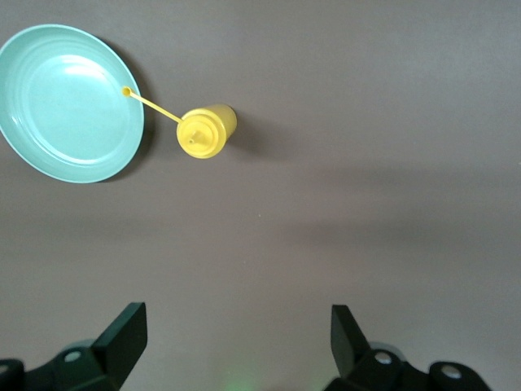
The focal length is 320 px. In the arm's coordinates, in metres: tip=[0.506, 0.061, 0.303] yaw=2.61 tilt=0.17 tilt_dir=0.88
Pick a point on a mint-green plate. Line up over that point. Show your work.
Mint-green plate: pixel (69, 121)
Spot straight below the gripper: (258, 179)
Gap right in the picture ≈ -0.260 m
Gap up in the picture ≈ 0.086 m
Picture right, in the arm's axes = (cos(yaw), sin(yaw)) = (cos(2.61), sin(2.61)) = (-0.862, 0.507)
Picture up, in the arm's axes = (-sin(yaw), cos(yaw)) = (-0.507, -0.862)
Move = gap right * picture right + gap up * picture up = -0.260 * (-0.862, 0.507) + 0.086 * (-0.507, -0.862) = (0.181, -0.206) m
Goal = tip + move = (0.506, 0.061) + (0.181, -0.206) = (0.687, -0.145) m
Length of the move = sqrt(0.181^2 + (-0.206)^2) = 0.274 m
Lined up already (within 0.02 m)? 0.274 >= 0.02, so no
